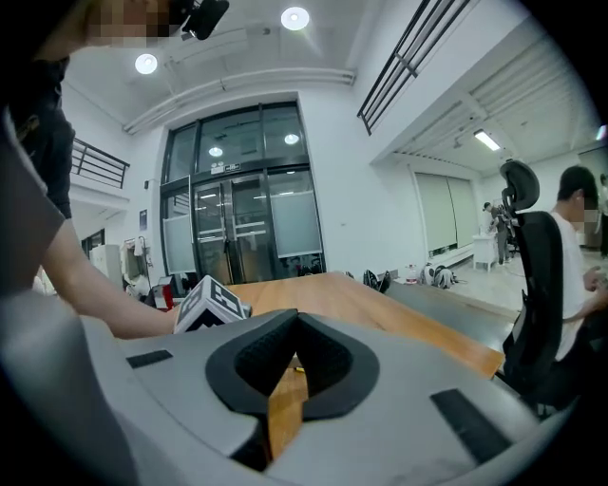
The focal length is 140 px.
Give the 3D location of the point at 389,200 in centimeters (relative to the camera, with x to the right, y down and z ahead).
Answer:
(170.2, -75.9, 245.8)

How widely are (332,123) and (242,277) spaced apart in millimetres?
3523

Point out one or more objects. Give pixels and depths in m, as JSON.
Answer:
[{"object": "yellow knife", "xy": [297, 369], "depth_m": 0.233}]

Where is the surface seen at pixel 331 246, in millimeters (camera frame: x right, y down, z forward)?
(520, 104, 2407)

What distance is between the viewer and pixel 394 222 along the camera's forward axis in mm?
2466

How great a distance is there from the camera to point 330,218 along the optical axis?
2.403 meters

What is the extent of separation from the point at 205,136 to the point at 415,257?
5.400m

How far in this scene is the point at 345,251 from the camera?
7.935 feet

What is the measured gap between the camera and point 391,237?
97.00 inches

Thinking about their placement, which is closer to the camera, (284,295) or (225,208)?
(284,295)

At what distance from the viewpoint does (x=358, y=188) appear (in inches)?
95.45

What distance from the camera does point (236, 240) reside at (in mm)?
2556

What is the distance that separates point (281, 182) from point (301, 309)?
101.18 inches

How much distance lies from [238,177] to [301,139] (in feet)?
5.147

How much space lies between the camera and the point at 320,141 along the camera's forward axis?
238.8 centimetres

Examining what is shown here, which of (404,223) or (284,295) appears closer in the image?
(284,295)

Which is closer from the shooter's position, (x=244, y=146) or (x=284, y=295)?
(x=284, y=295)

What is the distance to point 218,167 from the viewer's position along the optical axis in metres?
2.447
